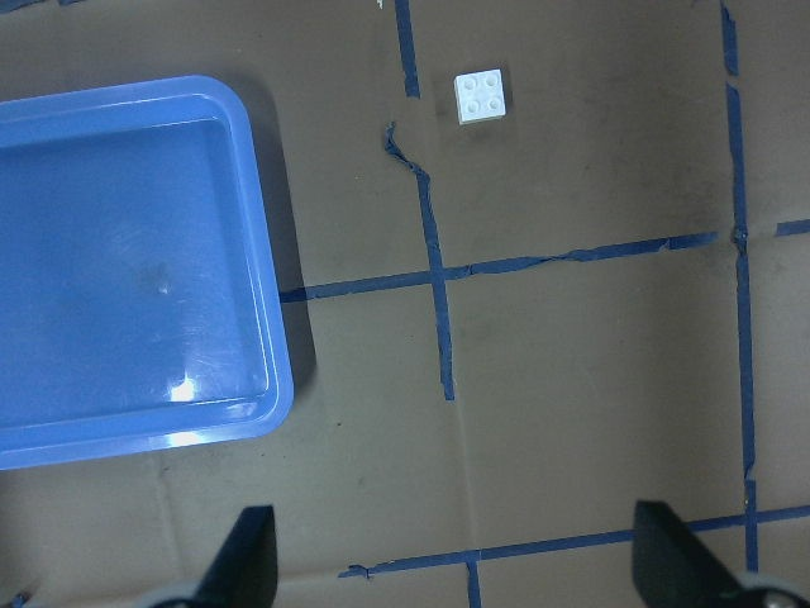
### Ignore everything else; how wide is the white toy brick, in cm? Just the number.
3.2

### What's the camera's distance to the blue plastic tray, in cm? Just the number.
45.9

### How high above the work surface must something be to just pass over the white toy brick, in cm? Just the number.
2.3

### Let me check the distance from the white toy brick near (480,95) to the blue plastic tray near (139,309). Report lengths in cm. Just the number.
30.4

